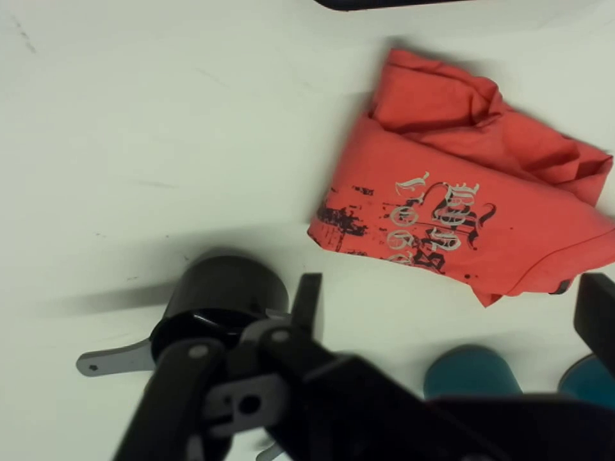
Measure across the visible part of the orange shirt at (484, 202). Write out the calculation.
Real size: about 15.6 cm
Endpoints: (456, 279), (519, 112)
Apparent size = sqrt((519 - 456)^2 + (279 - 112)^2) = 178 px
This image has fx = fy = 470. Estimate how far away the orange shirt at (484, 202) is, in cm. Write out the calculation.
Depth = focal length * real size / apparent size = 470 * 15.6 / 178 = 41.2 cm
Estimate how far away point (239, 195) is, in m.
0.42
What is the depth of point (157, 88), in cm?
35.9
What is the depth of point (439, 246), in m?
0.42
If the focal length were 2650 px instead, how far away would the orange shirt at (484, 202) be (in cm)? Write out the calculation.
Depth = focal length * real size / apparent size = 2650 * 15.6 / 178 = 232.2 cm
